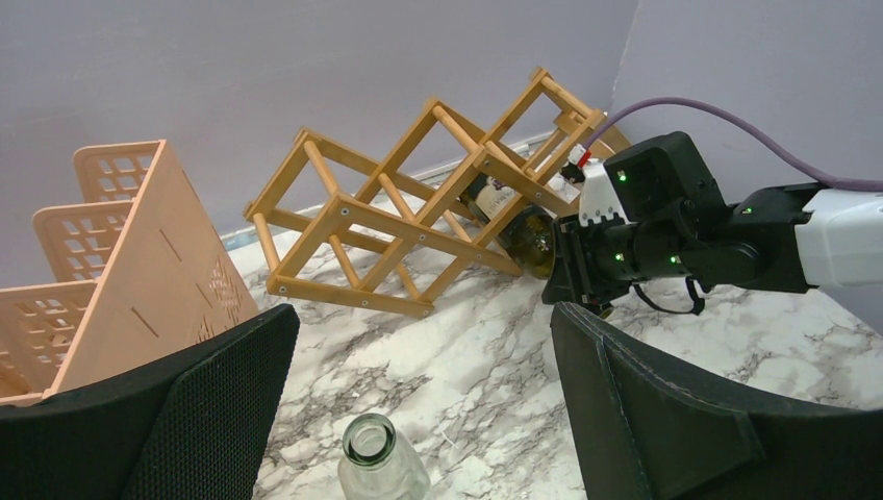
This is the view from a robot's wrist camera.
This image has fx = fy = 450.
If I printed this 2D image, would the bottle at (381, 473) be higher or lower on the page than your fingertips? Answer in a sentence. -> In the 2D image, the bottle at (381, 473) appears lower than the fingertips.
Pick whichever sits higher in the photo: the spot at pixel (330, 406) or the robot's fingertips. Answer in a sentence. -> In the photo, the robot's fingertips appear higher than the spot at pixel (330, 406).
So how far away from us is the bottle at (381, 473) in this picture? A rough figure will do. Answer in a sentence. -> The bottle at (381, 473) appears at a camera distance of 26 cm.
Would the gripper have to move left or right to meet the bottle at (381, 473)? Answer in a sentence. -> With respect to the fingers, the bottle at (381, 473) is located on the left.
